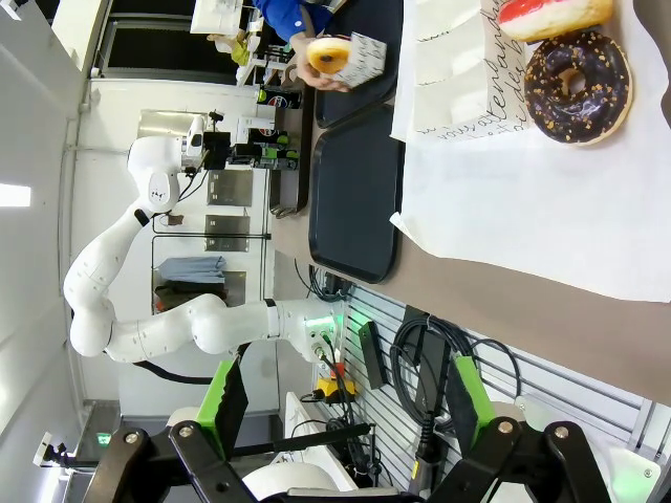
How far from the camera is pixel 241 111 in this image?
3.79m

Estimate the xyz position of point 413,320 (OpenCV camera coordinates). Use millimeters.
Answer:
(143, 113, 689)

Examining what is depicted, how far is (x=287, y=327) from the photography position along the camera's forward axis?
3.539 feet

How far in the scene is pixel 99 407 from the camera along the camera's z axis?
3.40 m

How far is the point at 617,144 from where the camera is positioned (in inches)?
8.24

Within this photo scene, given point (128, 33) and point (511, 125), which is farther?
point (128, 33)

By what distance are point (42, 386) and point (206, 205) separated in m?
2.56

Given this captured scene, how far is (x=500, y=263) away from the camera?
0.32 metres

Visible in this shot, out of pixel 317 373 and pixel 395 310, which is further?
pixel 317 373

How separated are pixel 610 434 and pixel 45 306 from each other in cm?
366.7

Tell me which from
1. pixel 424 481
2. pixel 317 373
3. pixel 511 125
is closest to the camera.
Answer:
pixel 511 125

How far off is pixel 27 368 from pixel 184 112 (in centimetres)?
287.5

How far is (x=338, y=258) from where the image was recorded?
69.2 cm

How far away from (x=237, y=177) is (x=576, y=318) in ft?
13.72

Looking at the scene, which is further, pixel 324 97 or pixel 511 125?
pixel 324 97

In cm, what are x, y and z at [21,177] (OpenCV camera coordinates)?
(-232.8, -60.2, 206.7)

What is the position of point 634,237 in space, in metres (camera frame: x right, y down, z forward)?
(0.207, -0.015, 0.206)

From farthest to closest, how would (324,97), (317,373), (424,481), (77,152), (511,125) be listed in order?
(77,152) > (317,373) > (324,97) > (424,481) > (511,125)

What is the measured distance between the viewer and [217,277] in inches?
167.48

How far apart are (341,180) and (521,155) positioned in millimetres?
417

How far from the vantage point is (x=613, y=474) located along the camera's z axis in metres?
0.30

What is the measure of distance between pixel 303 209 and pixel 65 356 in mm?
3529

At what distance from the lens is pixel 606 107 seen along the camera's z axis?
0.613ft
